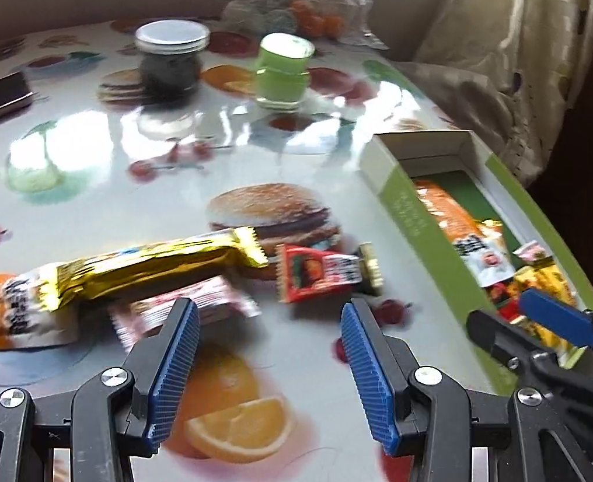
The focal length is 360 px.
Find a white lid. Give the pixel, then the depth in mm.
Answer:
[173, 34], 285 mm

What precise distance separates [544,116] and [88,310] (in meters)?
0.799

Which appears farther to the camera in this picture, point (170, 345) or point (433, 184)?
point (433, 184)

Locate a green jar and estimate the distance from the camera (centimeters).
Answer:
[285, 69], 30.8 centimeters

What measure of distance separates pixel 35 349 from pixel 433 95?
73.1 centimetres

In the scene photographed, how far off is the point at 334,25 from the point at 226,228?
15.59 inches

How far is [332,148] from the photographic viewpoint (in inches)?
12.70

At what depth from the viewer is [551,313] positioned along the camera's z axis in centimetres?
16.8

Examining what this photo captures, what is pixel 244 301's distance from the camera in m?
0.200

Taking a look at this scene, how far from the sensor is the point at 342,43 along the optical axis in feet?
1.658

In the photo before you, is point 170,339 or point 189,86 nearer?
point 170,339

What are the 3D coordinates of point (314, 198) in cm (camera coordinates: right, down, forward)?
(1.4, -3.3, 27.8)

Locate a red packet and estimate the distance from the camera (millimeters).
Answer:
(323,274), 219 millimeters

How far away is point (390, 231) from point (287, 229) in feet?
0.273

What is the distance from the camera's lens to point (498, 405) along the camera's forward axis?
0.070 meters

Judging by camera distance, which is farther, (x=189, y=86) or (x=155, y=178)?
(x=189, y=86)

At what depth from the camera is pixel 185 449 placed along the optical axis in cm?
15.1

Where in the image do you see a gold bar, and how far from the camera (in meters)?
[153, 265], 0.186 meters

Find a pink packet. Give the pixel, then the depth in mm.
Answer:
(219,297), 187 mm

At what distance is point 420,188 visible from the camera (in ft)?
1.005

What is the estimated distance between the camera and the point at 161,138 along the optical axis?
0.910 feet

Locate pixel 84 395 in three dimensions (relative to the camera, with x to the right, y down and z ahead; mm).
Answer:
(-47, 36, 66)
